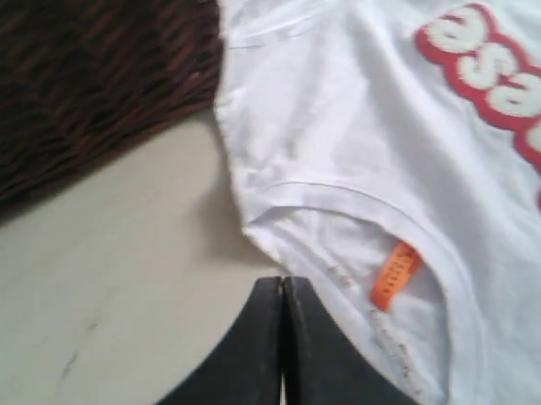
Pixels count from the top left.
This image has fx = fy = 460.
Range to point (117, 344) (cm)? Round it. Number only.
30
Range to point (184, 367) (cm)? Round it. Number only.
30
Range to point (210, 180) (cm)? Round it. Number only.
34
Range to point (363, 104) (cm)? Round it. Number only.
35
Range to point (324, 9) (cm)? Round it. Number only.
39
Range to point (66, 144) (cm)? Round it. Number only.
30
